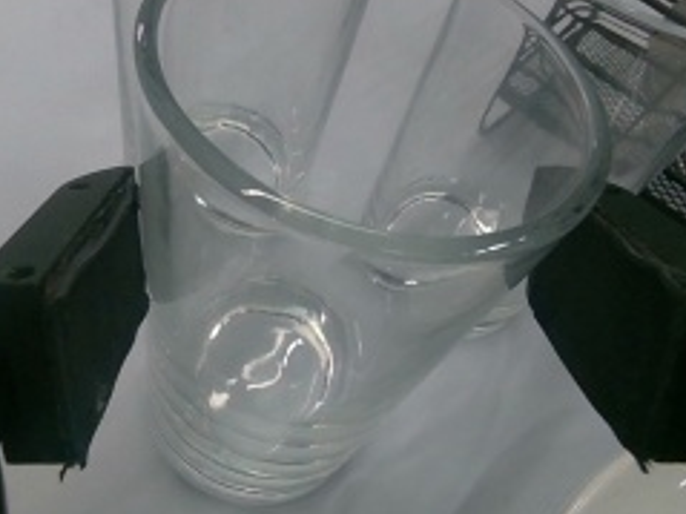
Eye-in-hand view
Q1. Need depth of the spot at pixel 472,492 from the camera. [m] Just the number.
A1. 0.166

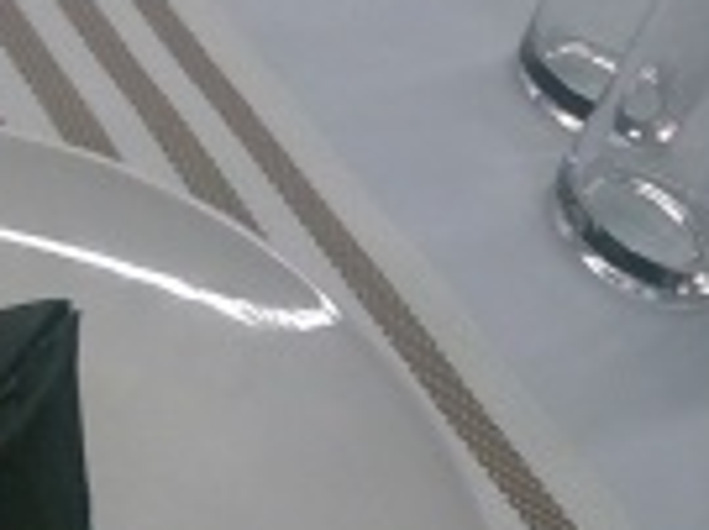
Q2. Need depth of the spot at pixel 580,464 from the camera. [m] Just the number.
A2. 0.252

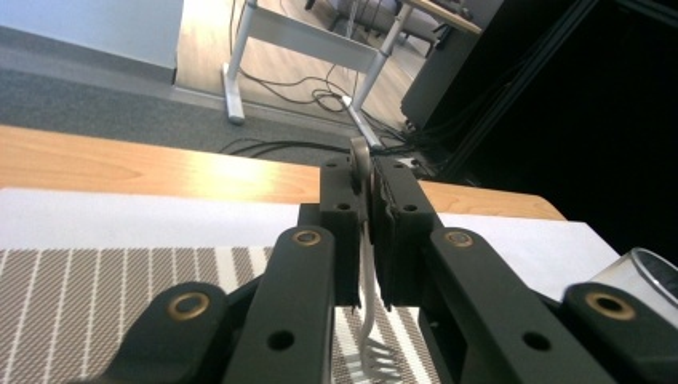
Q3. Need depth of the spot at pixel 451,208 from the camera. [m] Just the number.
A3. 0.446

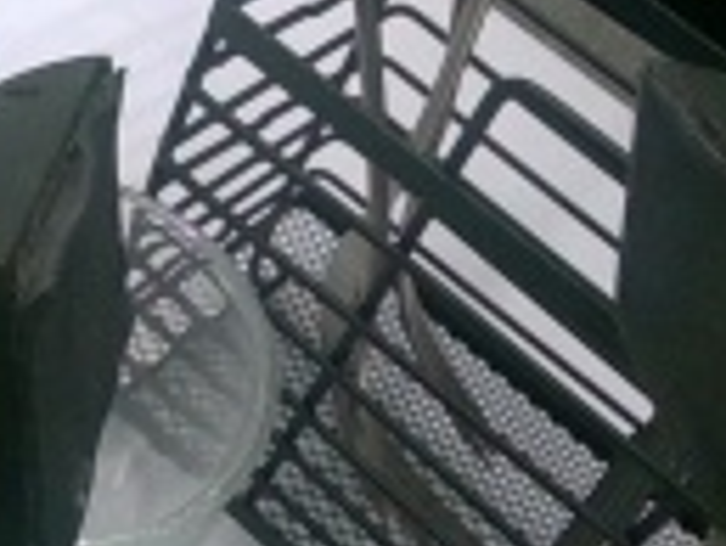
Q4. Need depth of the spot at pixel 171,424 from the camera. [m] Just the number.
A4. 0.180

